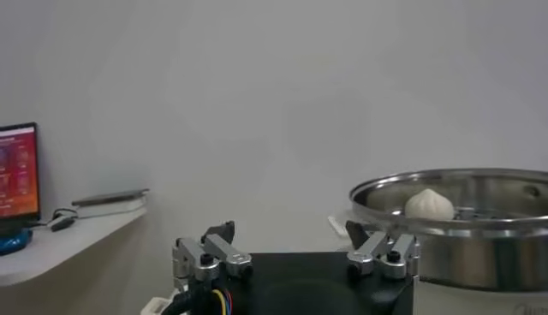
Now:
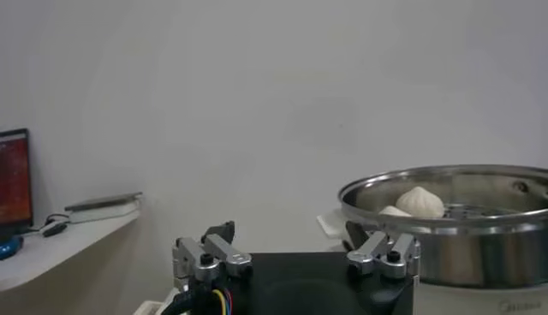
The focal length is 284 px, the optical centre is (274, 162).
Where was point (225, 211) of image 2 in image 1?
[231, 210]
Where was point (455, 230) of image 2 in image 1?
[468, 233]
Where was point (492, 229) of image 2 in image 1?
[507, 233]
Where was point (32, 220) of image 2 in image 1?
[39, 214]
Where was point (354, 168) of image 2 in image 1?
[361, 169]
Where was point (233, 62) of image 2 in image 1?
[242, 60]
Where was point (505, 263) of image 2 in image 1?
[520, 266]
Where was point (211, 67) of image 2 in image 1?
[221, 65]
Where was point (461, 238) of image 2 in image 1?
[474, 241]
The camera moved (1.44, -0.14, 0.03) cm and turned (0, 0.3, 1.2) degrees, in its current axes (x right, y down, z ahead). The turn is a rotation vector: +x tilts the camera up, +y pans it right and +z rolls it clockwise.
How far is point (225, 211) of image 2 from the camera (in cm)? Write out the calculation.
In image 1: (231, 210)
Lens distortion: small
With the camera's turn undone = (231, 210) rotated by (0, -0.3, -1.2) degrees = (230, 211)
Parallax in x = 230 - 225 = 5 px, too small to triangulate
Estimated depth ≈ 71.0 cm
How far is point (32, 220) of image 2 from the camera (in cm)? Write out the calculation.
In image 1: (39, 214)
Lens distortion: small
With the camera's turn undone = (39, 214) rotated by (0, -0.3, -1.2) degrees = (38, 219)
Parallax in x = 38 - 32 = 6 px, too small to triangulate
Estimated depth ≈ 67.6 cm
